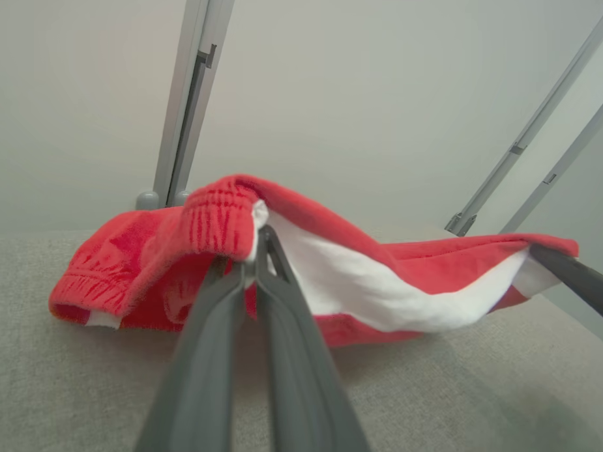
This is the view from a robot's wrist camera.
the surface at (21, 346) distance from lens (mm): 154
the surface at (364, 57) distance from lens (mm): 598
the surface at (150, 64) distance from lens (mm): 408
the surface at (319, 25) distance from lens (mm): 513
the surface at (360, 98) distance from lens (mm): 655
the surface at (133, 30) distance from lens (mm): 373
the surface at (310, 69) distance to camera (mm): 556
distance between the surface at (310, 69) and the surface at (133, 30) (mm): 298
